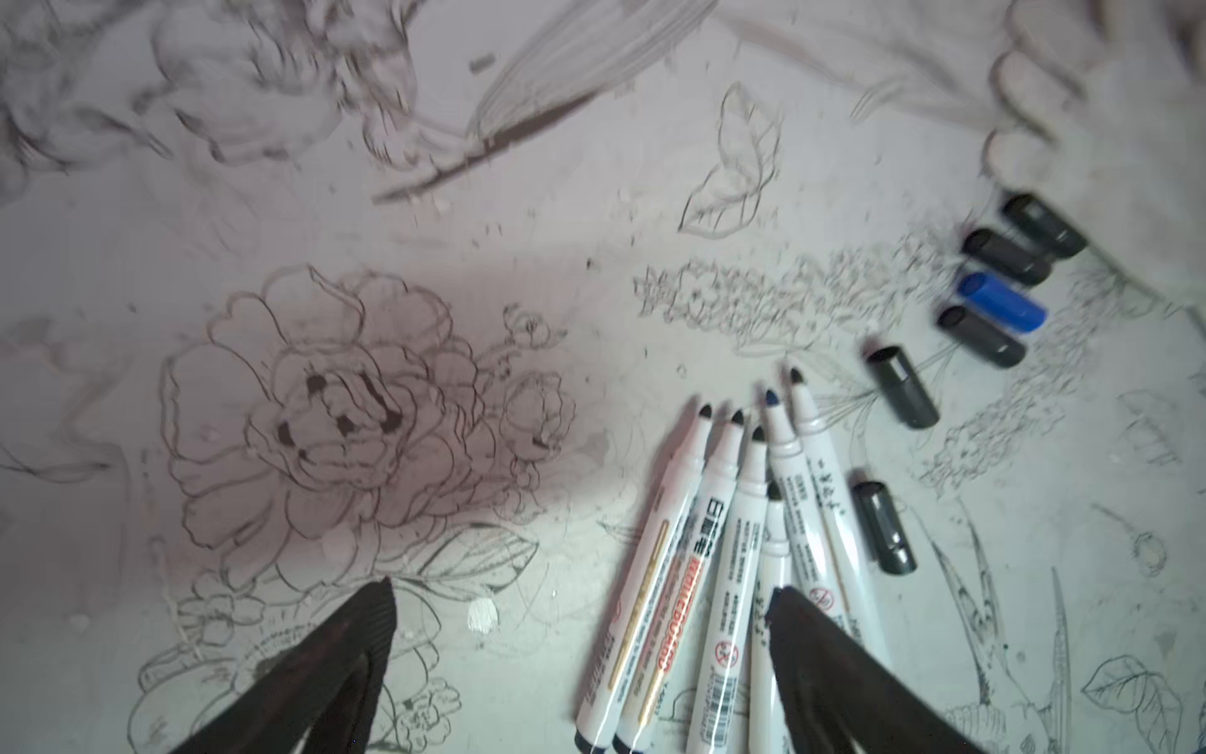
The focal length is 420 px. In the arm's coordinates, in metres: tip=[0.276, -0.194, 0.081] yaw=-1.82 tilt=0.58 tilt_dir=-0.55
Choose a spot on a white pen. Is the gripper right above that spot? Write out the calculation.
White pen: pixel (630, 621)
Going straight down, the gripper lands at: (549, 523)
Error right in the image: about 0.031 m
Error up in the image: about -0.036 m
Image right, in the arm's axes = (cos(yaw), sin(yaw)) = (cos(-1.82), sin(-1.82)) = (-0.247, -0.969)
Image up, in the arm's axes = (-sin(yaw), cos(yaw)) = (0.969, -0.247)
Move = error right * image right + error up * image up = 0.031 * (-0.247, -0.969) + (-0.036) * (0.969, -0.247) = (-0.043, -0.021) m
New position = tip + move = (0.276, -0.194) + (-0.043, -0.021) = (0.233, -0.215) m
Distance to move = sqrt((-0.043)^2 + (-0.021)^2) = 0.048 m
Lined up (within 0.02 m)? 0.048 >= 0.02, so no
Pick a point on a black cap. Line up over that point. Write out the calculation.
Black cap: pixel (873, 498)
Going straight down, the gripper lands at: (549, 523)
Error right in the image: about 0.137 m
Error up in the image: about 0.005 m
Image right, in the arm's axes = (cos(yaw), sin(yaw)) = (cos(-1.82), sin(-1.82)) = (-0.247, -0.969)
Image up, in the arm's axes = (-sin(yaw), cos(yaw)) = (0.969, -0.247)
Move = error right * image right + error up * image up = 0.137 * (-0.247, -0.969) + 0.005 * (0.969, -0.247) = (-0.029, -0.134) m
New position = tip + move = (0.276, -0.194) + (-0.029, -0.134) = (0.247, -0.328) m
Distance to move = sqrt((-0.029)^2 + (-0.134)^2) = 0.137 m
Already lined up (within 0.02 m)? 0.137 >= 0.02, so no
